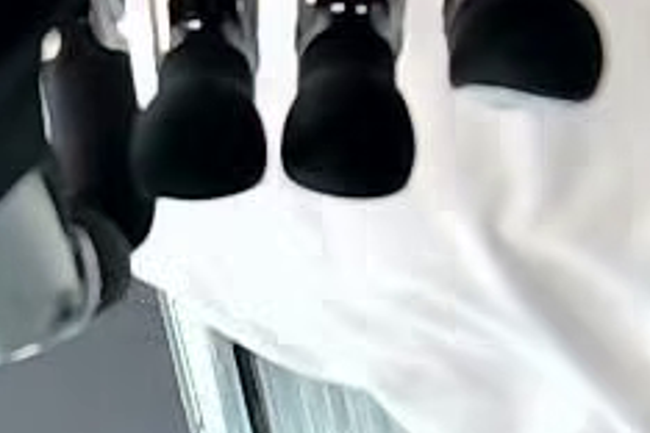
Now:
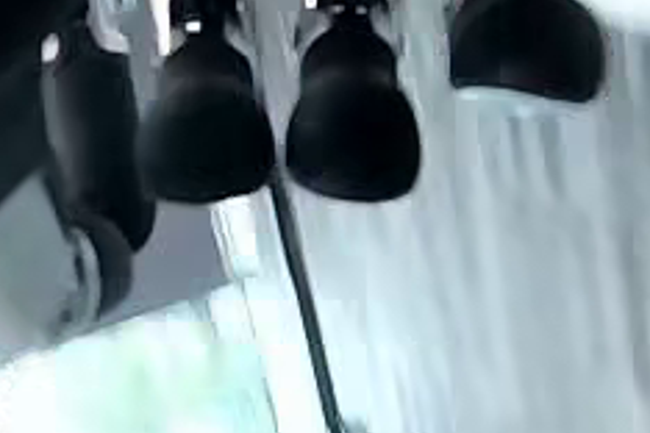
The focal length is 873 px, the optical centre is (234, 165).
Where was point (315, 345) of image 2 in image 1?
out of view
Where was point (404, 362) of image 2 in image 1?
out of view
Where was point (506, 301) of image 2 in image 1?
out of view
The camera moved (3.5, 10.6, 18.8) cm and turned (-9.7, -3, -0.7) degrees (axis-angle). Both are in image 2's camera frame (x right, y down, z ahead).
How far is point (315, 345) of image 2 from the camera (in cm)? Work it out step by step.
In image 1: out of view, so can't triangulate
Depth by eye: about 203.0 cm
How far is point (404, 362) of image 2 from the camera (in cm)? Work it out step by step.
In image 1: out of view, so can't triangulate
Depth by eye: about 162.4 cm
